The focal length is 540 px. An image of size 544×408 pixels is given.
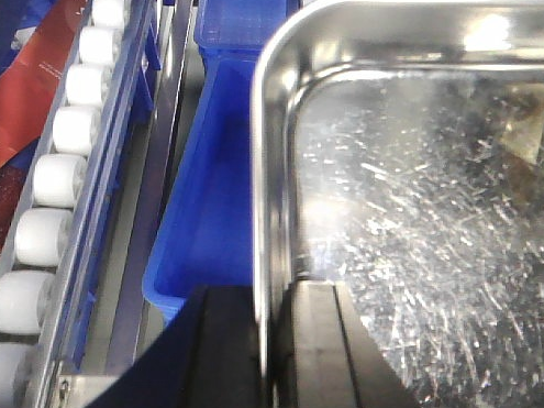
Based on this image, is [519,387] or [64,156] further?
[64,156]

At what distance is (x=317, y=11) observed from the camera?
0.156 meters

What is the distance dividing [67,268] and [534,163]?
0.211 metres

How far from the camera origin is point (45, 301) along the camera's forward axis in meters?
0.261

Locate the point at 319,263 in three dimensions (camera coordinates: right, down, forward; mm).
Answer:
(13, 16, 148)

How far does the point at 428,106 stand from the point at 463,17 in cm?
2.8

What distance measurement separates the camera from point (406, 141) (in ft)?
0.546

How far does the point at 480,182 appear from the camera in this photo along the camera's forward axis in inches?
6.56

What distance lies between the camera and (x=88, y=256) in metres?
0.281

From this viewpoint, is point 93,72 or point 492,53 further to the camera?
point 93,72

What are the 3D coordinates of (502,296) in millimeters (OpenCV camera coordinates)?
(66, 26, 161)

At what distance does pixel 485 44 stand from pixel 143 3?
300mm

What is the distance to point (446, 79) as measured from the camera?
17.6 centimetres

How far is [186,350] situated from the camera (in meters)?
0.090

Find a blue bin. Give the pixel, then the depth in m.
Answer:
(213, 208), 0.769 m

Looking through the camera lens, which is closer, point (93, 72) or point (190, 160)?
point (93, 72)

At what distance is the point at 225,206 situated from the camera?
2.537ft

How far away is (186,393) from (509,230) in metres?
0.121
